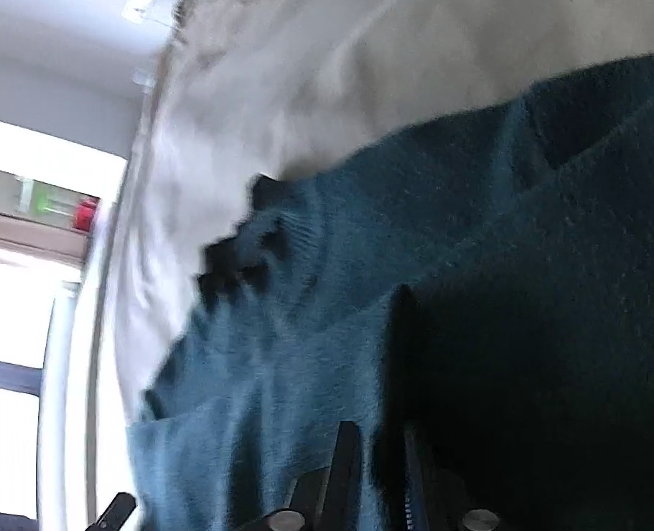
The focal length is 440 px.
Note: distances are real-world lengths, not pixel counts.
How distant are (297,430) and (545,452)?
0.390 feet

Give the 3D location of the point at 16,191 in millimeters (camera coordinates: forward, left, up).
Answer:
(2474, 2101, 565)

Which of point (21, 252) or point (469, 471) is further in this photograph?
point (21, 252)

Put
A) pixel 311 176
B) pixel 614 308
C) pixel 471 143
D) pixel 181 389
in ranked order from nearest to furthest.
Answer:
pixel 614 308, pixel 471 143, pixel 311 176, pixel 181 389

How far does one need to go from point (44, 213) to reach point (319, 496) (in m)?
3.183

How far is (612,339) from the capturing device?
4.27 inches

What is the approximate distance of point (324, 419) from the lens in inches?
7.40

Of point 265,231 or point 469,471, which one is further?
point 265,231

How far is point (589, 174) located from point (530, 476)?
98 millimetres

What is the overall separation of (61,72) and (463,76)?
2.751 metres

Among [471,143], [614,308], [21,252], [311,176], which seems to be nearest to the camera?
[614,308]

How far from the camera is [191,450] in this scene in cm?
30.7

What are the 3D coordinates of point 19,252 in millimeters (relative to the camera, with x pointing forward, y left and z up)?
(2411, 2003, 155)

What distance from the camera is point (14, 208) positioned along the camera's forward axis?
97.51 inches

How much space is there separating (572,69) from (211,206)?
13.77 inches

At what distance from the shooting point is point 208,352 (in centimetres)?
33.5

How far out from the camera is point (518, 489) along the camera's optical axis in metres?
0.118

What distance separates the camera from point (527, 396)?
125 mm

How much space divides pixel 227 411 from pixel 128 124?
2.566m

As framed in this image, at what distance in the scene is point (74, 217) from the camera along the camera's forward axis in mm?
2678

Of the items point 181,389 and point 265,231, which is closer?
point 265,231

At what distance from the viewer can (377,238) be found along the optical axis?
20.5cm

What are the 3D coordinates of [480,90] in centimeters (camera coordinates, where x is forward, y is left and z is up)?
(18.4, -6.6, 8.1)
